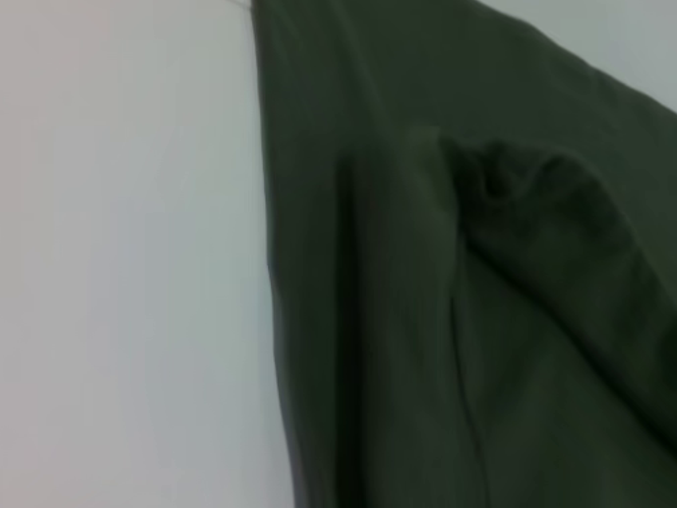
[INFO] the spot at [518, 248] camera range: 30.8 centimeters
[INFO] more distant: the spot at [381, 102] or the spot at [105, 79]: the spot at [381, 102]
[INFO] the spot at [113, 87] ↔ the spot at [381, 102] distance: 12.2 centimeters
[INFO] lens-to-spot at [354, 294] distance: 25.9 centimeters
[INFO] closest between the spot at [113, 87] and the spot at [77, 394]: the spot at [77, 394]
